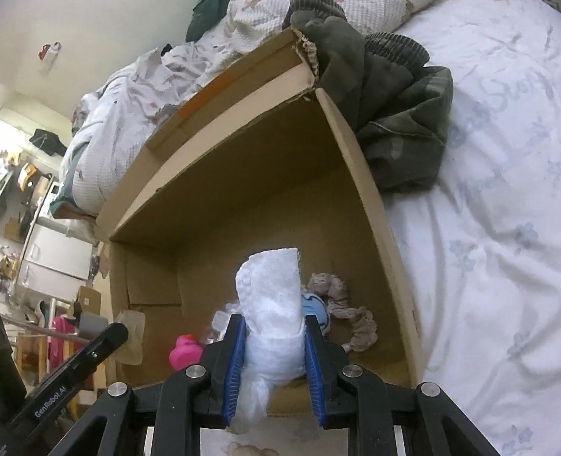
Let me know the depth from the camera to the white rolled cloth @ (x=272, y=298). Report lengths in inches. approx. 4.5 inches
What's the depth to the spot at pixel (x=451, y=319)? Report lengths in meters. approx. 0.157 meters
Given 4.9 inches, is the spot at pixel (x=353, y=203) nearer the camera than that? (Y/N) N
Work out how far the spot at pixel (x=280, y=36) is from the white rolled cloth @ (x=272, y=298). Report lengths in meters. approx. 0.300 meters
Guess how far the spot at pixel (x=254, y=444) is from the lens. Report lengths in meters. approx. 0.195 meters
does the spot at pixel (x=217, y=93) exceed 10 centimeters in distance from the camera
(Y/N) Y
